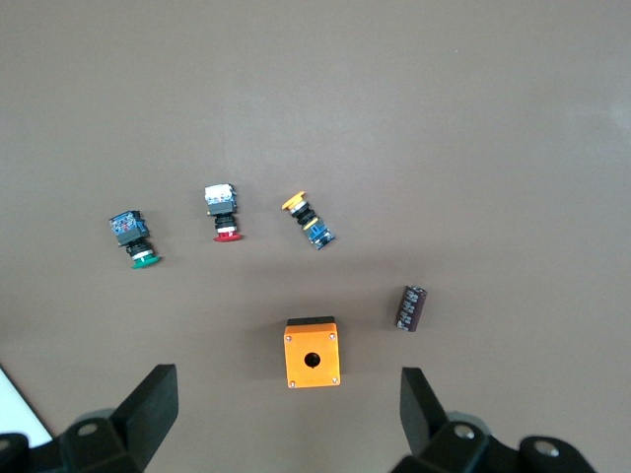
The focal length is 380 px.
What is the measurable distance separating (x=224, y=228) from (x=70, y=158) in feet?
0.805

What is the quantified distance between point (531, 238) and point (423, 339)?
22.0 cm

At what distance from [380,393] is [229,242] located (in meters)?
0.328

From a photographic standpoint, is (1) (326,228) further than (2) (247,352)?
No

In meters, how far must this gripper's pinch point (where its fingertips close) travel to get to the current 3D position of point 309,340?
0.359

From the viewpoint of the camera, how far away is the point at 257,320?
0.574m

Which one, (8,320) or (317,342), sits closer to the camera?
(317,342)

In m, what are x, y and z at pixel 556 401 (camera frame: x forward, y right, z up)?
(0.596, 0.376, -0.258)

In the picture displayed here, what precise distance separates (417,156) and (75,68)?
1.615 feet

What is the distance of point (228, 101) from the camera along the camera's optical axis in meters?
0.530

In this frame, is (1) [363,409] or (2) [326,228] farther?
(1) [363,409]

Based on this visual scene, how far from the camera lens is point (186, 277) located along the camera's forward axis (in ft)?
1.850

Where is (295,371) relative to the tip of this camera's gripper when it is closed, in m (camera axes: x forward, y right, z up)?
(0.355, -0.020, -0.122)

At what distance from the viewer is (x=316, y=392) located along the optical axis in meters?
0.590

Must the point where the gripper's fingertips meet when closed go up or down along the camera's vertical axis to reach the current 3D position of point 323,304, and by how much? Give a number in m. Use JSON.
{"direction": "down", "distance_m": 0.039}

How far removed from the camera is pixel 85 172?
54.2 centimetres

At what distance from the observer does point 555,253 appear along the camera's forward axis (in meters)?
0.565

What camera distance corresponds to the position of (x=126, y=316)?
571 mm

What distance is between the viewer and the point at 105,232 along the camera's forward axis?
1.816 feet

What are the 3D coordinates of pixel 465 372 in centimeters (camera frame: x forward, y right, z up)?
(58.8, 22.9, -21.0)

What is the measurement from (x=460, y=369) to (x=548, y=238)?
0.236m

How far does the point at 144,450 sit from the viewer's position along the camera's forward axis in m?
0.122

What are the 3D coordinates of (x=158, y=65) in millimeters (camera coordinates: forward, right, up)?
(523, -221, 239)

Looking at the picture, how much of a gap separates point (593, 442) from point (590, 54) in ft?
1.944

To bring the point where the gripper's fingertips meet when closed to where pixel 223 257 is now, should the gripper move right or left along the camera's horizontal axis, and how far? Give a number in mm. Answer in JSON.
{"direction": "left", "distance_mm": 128}
